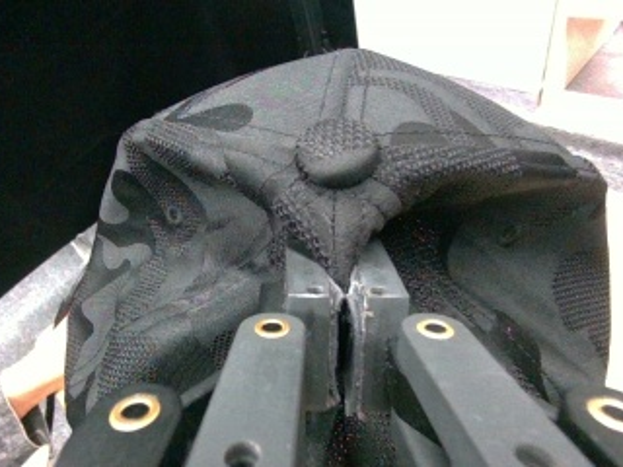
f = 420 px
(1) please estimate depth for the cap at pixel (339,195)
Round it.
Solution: 0.1 m.
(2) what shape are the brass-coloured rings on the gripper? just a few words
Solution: round, like little circles
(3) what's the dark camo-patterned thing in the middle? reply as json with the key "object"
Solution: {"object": "cap"}
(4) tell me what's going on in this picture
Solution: a robot gripper has its two grey jaws on either side of some bunched-up dark camouflage fabric, with a pale speckled surface behind it.
